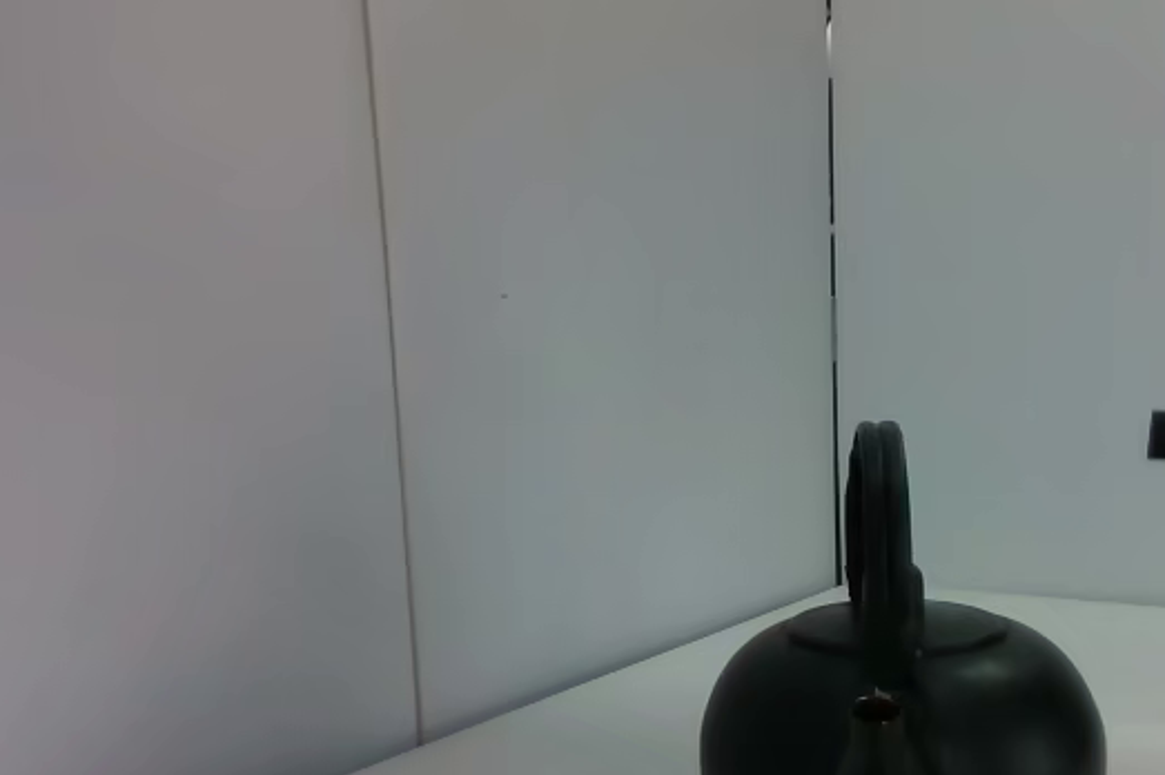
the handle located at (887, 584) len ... 85 mm
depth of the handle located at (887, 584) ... 425 mm
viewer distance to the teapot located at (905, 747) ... 394 mm
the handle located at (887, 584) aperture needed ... 21 mm
